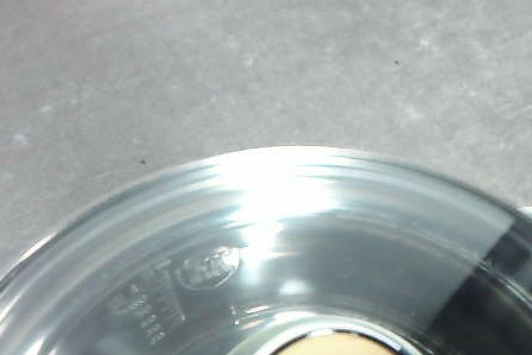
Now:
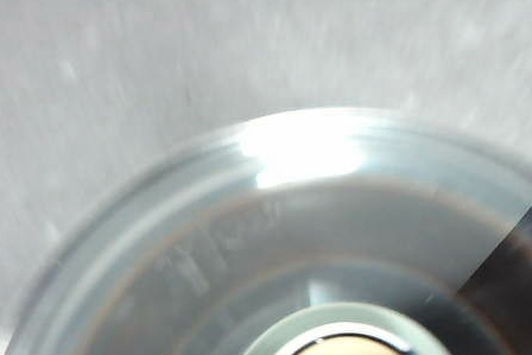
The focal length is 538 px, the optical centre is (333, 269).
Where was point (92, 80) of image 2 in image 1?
[45, 148]
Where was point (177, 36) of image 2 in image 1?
[137, 110]
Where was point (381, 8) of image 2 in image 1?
[335, 92]
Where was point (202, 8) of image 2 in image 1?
[163, 87]
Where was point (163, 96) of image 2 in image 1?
[120, 164]
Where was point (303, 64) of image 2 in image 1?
[262, 138]
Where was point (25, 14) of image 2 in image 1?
out of view
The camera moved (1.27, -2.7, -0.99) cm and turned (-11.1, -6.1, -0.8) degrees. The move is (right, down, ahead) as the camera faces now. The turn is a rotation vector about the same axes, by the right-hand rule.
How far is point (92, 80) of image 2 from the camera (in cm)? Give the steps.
Same point in image 1: (45, 148)
Lens distortion: small
Corrected for the turn = (45, 148) rotated by (11.1, 6.1, 0.8) degrees = (102, 38)
Parallax in y = 38 - 80 = -42 px
Pixels from centre = 38 - 269 = -231 px
Depth = (focal length * move down - pixels from centre * move ahead) / parallax = (538 * (-2.7) - (-231) * (-0.99)) / (-42) = (-1452.6 - 228.69) / (-42) = -1681.29 / (-42) = 40.0 cm
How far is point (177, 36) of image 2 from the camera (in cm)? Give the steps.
Same point in image 1: (137, 110)
Lens distortion: small
Corrected for the turn = (137, 110) rotated by (11.1, 6.1, 0.8) degrees = (190, -7)
Parallax in y = -7 - 36 = -43 px
Pixels from centre = -7 - 269 = -276 px
Depth = (focal length * move down - pixels from centre * move ahead) / parallax = (538 * (-2.7) - (-276) * (-0.99)) / (-43) = (-1452.6 - 273.24) / (-43) = -1725.84 / (-43) = 40.1 cm
